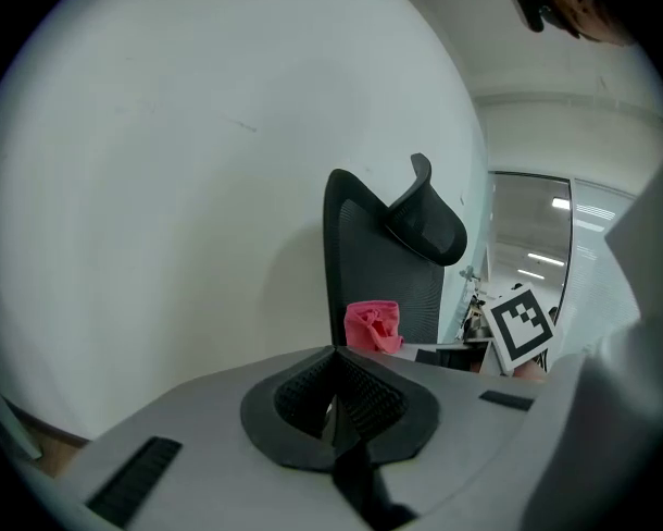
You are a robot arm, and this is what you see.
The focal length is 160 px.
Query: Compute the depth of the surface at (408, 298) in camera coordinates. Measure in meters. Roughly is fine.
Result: About 0.35 m.
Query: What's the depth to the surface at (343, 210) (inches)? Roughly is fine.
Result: About 10 in.
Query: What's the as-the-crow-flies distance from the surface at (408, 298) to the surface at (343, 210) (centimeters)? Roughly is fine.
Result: About 25 cm.
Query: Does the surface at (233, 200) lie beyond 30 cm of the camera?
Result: No.
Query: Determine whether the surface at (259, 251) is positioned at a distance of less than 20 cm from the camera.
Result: No.
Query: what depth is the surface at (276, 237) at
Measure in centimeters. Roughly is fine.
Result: About 28 cm.
